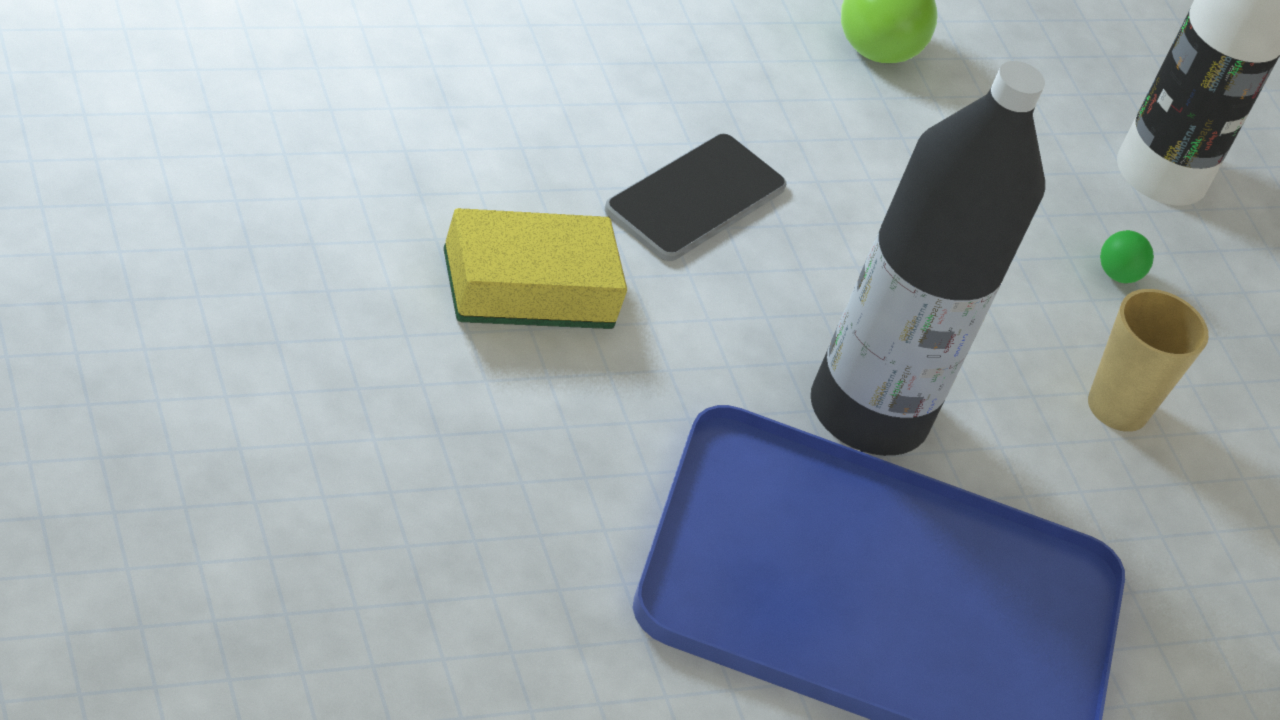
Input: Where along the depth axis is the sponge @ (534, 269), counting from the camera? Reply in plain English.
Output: The depth is 1.97 m.
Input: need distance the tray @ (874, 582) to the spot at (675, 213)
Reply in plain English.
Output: Around 0.34 m.
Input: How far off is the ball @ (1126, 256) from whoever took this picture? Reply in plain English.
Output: Roughly 2.15 m from the viewpoint.
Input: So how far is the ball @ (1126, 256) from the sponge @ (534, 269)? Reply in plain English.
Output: Approximately 0.47 m.
